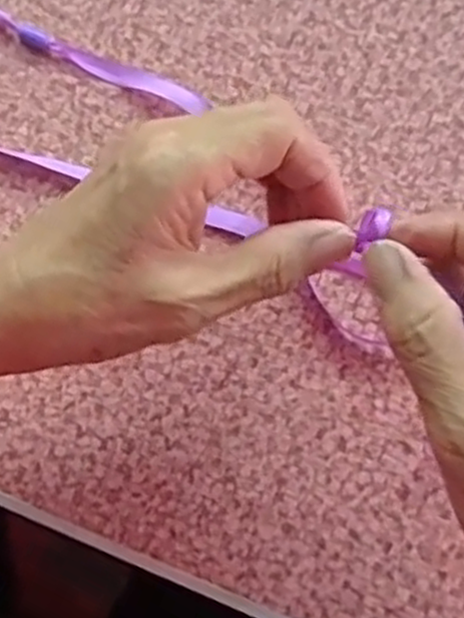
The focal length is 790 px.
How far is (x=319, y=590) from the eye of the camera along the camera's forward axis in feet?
1.151

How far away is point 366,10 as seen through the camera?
38.6cm

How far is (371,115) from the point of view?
1.245 feet

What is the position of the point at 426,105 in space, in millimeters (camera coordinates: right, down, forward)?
(94, -99, 382)

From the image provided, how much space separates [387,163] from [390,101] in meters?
0.032

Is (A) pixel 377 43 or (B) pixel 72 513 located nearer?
(B) pixel 72 513

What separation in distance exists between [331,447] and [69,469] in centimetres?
11.4

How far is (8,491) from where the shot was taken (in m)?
0.345

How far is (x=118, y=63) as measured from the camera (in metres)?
0.375

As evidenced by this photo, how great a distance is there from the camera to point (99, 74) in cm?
37.3

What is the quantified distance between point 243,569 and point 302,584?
0.025 m

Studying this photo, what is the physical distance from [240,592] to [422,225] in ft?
0.576

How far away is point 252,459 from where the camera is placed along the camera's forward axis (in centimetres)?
35.6

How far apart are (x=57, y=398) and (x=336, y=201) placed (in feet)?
0.520

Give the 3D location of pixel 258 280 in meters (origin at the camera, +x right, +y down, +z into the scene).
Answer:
(0.008, -0.010, 0.259)

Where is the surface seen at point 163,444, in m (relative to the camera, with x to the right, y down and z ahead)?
(-0.031, 0.058, 0.353)

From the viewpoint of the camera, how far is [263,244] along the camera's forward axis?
26.2 centimetres

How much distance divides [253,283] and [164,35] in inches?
7.04

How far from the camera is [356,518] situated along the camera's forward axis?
0.355 m

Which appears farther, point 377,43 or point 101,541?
point 377,43
